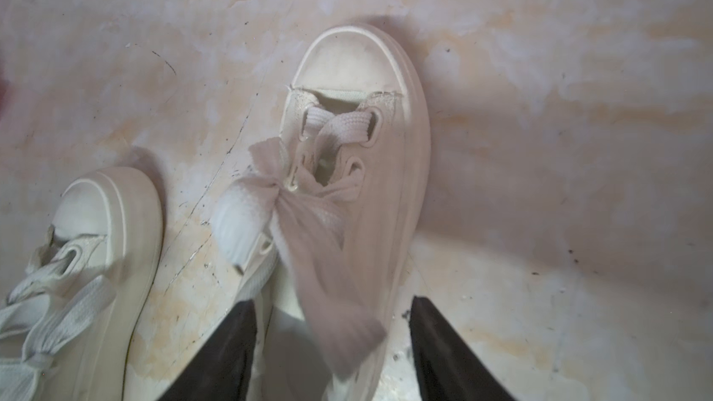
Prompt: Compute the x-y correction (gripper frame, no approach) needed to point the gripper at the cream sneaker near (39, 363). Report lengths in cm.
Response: You'd move 18.4 centimetres left and 9.8 centimetres down.

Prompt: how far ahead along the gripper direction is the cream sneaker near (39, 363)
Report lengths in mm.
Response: Approx. 44 millimetres.

